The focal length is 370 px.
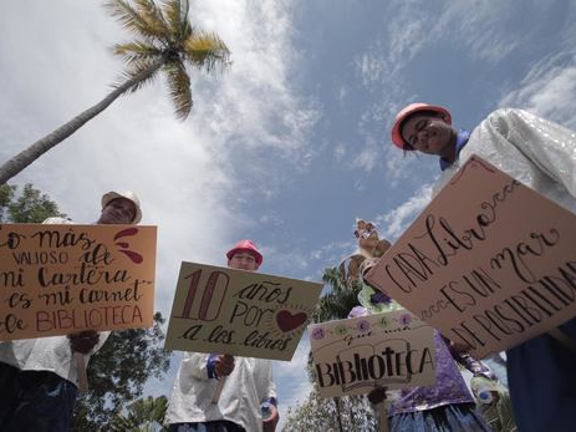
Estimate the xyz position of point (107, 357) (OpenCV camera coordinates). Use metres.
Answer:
(-6.17, 4.85, 12.46)

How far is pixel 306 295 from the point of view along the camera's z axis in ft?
8.05

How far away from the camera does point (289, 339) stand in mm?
2565

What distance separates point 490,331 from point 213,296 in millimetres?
1509

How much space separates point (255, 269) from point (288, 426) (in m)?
17.3

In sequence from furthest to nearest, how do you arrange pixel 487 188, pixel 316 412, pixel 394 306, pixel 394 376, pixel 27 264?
1. pixel 316 412
2. pixel 394 306
3. pixel 394 376
4. pixel 27 264
5. pixel 487 188

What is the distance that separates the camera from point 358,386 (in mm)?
2573

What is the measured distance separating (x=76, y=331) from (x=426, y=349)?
7.35ft

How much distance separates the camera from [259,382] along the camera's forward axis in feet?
10.2

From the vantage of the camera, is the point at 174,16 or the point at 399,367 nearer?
the point at 399,367

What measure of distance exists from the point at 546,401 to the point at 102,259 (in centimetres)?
224

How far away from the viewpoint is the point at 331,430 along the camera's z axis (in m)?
14.8

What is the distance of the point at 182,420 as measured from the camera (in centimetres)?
255

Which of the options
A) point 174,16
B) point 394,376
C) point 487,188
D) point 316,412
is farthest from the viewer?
point 316,412

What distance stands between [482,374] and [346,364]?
96 centimetres

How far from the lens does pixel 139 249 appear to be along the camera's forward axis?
228cm

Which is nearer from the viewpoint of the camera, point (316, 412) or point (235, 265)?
point (235, 265)

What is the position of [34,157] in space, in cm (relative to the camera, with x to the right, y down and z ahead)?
(-406, -93, 580)

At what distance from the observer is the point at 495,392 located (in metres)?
2.54

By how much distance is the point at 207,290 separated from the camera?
2273 mm

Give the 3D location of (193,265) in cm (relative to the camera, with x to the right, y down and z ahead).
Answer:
(-56, 29, 216)

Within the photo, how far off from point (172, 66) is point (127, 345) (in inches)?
386

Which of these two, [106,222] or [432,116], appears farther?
[106,222]
